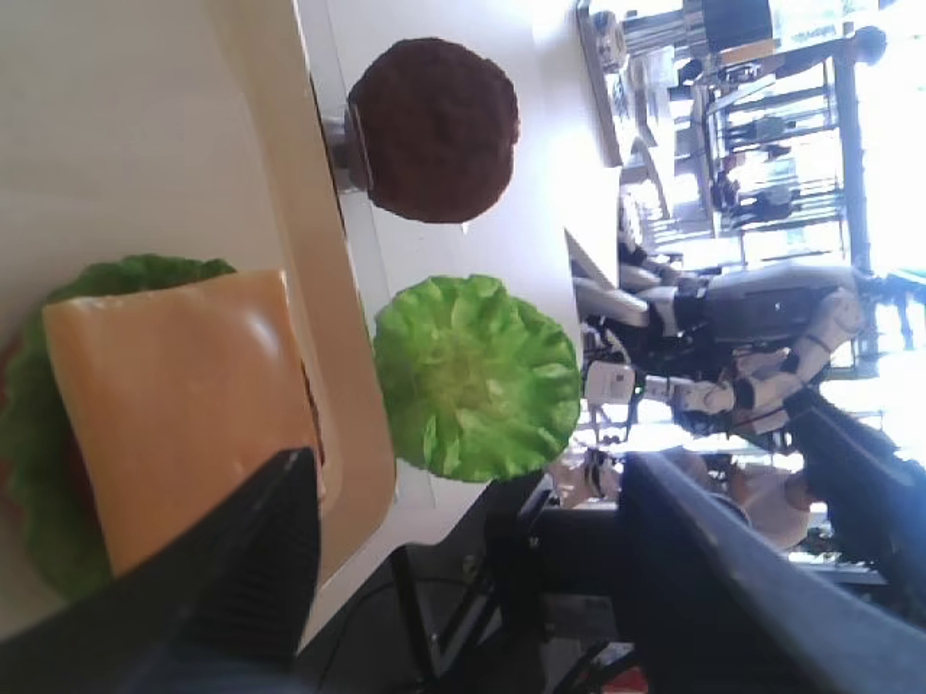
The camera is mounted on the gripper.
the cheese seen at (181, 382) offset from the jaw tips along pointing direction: 6.8 centimetres
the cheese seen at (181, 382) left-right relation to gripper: left
